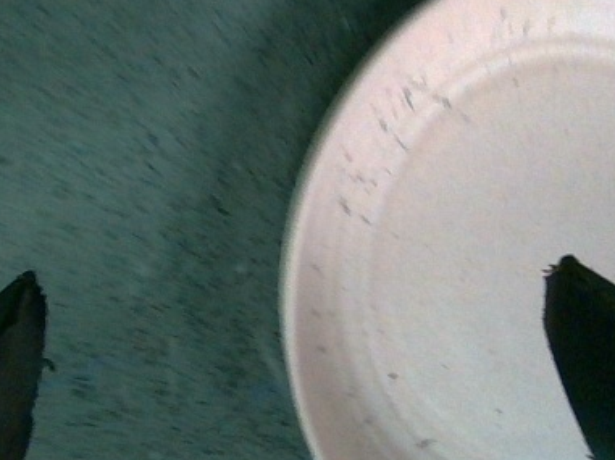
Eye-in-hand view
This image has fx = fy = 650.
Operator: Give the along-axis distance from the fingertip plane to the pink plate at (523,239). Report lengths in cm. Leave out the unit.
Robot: 10.9
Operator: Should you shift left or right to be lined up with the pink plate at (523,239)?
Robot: right
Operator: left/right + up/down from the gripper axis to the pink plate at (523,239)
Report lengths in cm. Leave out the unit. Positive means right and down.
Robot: 9.8, 7.6
